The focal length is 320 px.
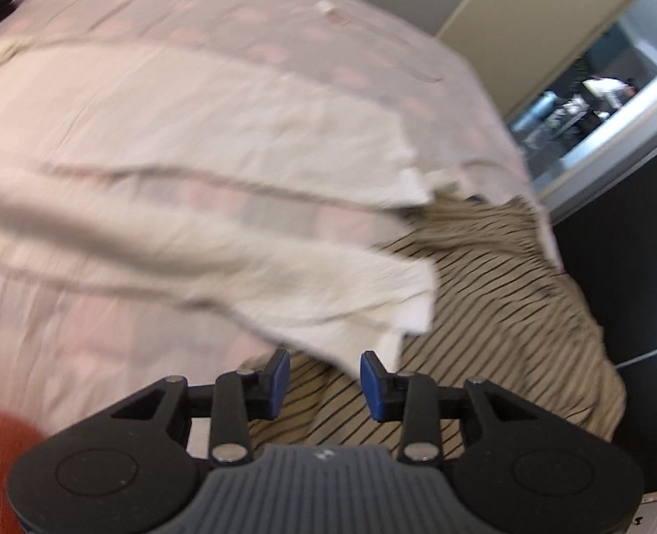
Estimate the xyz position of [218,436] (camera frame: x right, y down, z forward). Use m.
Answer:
(-0.023, 0.035, 0.059)

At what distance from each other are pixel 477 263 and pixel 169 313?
31.2cm

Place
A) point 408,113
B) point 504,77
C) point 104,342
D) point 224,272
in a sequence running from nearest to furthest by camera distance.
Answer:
point 104,342
point 224,272
point 408,113
point 504,77

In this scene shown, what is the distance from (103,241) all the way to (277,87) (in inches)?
12.94

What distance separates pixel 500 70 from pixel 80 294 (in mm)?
2293

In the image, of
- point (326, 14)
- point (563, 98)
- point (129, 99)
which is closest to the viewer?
point (129, 99)

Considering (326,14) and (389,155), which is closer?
(389,155)

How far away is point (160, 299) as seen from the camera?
0.25 meters

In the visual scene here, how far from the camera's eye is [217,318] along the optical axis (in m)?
0.26

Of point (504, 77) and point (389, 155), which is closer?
point (389, 155)

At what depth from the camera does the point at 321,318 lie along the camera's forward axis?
288 mm

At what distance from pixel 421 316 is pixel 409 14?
1.89 meters

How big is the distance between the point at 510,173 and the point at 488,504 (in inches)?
29.68

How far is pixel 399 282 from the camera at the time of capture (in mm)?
321

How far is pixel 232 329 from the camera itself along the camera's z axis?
0.868 ft

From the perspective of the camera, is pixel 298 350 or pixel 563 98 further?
pixel 563 98

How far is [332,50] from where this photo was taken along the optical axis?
0.55 meters

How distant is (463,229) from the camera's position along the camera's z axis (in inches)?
15.63

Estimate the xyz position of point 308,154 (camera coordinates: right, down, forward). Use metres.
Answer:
(-0.024, -0.138, 0.386)

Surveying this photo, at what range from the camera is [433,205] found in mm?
418

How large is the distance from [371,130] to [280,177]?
0.19 m

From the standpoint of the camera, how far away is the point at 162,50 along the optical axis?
0.37 meters

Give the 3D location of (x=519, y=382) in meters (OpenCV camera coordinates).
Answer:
(0.175, 0.104, 0.248)
